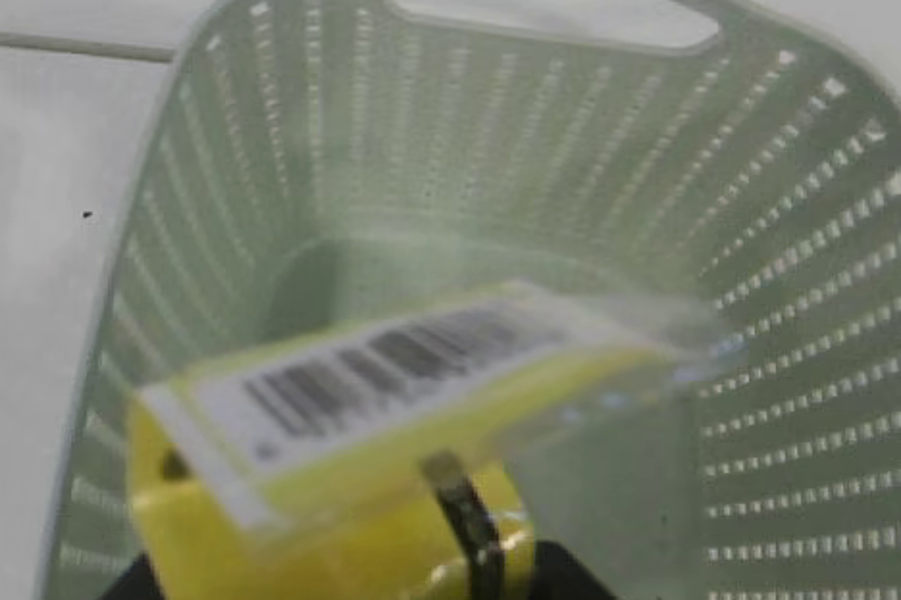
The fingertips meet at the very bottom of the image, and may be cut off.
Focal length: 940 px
Q1. Is the sage-green basket near (809, 393) within a radius of 0.05 meters around the gripper fingertips?
A1. no

Q2. State the gripper-frame displacement from the fingertips to the waste paper near (332, 527). Report lengths in metres.
A2. left by 0.001 meters; up by 0.021 meters; back by 0.020 meters

